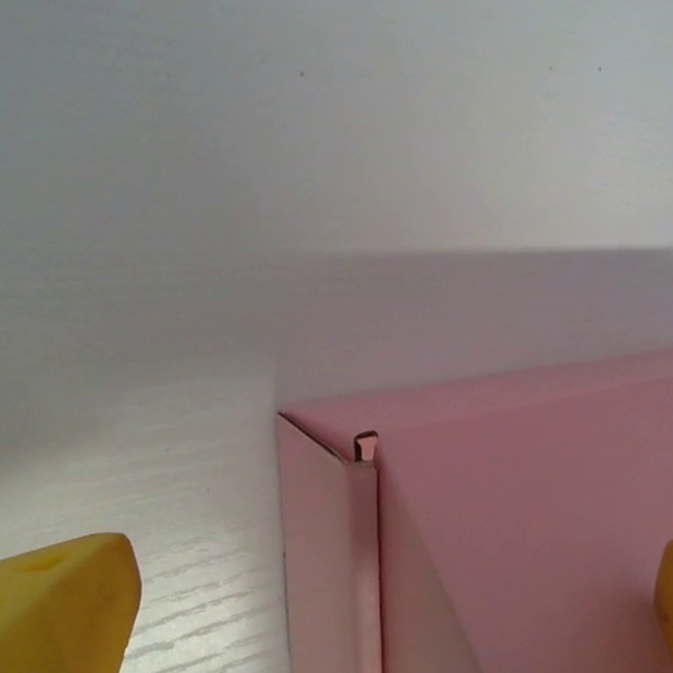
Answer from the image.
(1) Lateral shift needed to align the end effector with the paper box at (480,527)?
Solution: 12 mm to the right.
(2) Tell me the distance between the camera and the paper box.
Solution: I'd estimate 96 mm.
